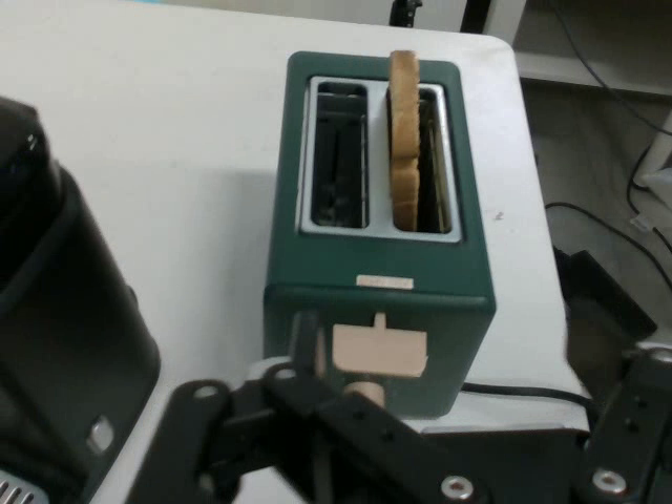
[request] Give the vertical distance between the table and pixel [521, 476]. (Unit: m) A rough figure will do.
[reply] It's 0.33 m up.
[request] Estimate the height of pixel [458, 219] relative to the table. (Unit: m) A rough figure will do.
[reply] It's 0.16 m up.
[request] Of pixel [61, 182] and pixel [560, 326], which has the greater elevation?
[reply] It's pixel [61, 182].
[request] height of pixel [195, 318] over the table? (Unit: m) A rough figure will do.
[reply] It's 0.00 m up.
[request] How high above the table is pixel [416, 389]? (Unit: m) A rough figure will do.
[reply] It's 0.06 m up.
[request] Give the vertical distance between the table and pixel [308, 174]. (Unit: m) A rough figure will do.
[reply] Its height is 0.16 m.
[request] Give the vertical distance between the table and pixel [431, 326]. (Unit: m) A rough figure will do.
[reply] It's 0.14 m up.
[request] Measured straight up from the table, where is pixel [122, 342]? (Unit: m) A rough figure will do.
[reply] Its height is 0.08 m.
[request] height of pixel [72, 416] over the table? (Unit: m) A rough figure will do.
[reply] It's 0.09 m up.
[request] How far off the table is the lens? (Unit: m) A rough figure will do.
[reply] The camera is at 0.44 m.
